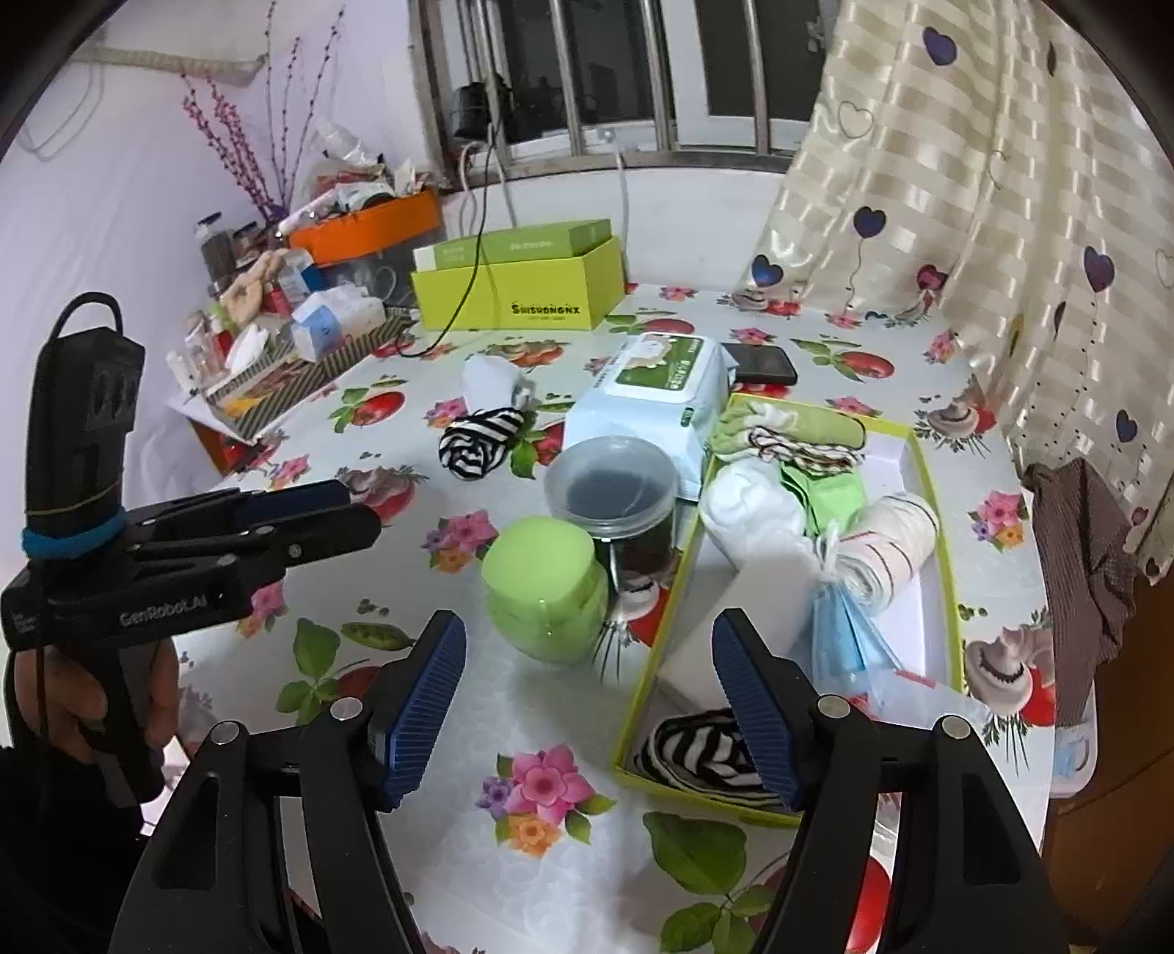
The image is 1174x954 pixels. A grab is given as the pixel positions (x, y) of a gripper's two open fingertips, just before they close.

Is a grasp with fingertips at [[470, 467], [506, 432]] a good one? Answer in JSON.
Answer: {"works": false, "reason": "too_narrow"}

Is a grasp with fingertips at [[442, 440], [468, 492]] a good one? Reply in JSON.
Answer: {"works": true}

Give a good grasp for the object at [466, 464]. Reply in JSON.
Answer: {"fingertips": [[438, 476], [533, 423]]}

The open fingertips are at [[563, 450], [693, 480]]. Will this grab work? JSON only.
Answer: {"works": false, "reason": "slips"}

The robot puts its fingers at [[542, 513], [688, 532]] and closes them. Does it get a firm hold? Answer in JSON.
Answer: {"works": true}

